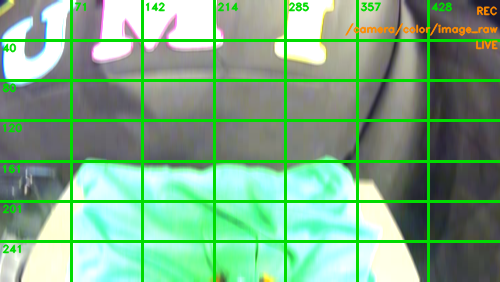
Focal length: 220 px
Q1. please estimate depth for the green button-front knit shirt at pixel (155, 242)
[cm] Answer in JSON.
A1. {"estimate_cm": 13.1}

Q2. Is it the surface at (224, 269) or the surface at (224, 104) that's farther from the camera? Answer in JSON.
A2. {"estimate": "surface at (224, 104)"}

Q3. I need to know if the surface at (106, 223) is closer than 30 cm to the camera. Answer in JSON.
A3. {"estimate": true}

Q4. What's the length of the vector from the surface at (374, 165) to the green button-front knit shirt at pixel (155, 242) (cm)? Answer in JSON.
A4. {"estimate_cm": 77.8}

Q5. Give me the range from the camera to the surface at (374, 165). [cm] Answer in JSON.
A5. {"estimate_cm": 71.6}

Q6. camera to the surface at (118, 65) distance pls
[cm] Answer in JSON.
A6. {"estimate_cm": 51.3}

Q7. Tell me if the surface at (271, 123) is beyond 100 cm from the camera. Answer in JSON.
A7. {"estimate": false}

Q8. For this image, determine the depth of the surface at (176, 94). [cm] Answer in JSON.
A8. {"estimate_cm": 60.1}

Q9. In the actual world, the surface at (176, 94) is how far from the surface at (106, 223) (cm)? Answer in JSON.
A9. {"estimate_cm": 52.3}

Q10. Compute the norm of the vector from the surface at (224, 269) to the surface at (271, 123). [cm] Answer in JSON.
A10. {"estimate_cm": 60.4}

